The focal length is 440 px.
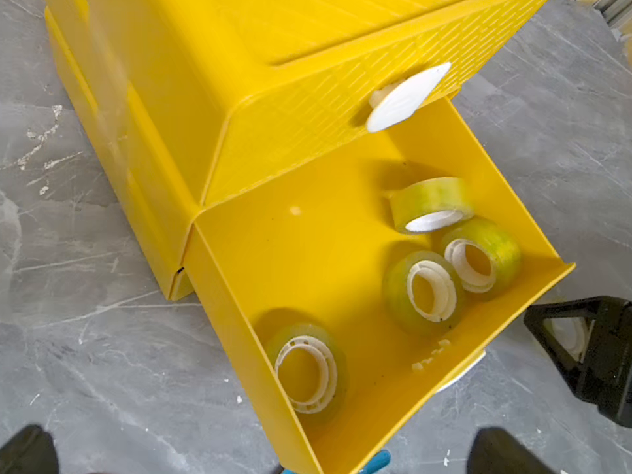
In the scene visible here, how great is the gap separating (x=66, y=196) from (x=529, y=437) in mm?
405

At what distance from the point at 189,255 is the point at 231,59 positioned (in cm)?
11.7

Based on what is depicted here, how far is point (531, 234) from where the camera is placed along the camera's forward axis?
284mm

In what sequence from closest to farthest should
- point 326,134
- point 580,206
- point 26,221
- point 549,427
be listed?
1. point 326,134
2. point 26,221
3. point 549,427
4. point 580,206

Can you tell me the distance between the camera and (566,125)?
1.853 feet

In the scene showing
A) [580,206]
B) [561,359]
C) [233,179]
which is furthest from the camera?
[580,206]

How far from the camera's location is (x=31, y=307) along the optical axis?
0.274 m

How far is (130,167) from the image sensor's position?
239 mm

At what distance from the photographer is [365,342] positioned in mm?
274

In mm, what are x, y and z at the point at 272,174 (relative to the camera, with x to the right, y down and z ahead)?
(-21, -27, 195)

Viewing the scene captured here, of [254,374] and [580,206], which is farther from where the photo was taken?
[580,206]

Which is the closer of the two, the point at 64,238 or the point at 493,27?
the point at 493,27

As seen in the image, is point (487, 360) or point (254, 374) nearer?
point (254, 374)

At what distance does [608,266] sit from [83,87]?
1.705 ft

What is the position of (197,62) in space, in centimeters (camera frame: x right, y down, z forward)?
(-3.7, -5.0, 12.8)

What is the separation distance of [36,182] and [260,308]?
0.197 metres

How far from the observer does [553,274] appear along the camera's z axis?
27.4cm

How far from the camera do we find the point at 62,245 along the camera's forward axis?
294 mm

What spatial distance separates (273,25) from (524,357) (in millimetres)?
373

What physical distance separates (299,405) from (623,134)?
1.869 ft

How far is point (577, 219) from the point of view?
509 millimetres

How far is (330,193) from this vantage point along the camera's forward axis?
0.984ft

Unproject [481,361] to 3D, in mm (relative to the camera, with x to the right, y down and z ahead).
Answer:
(134, 96, 398)
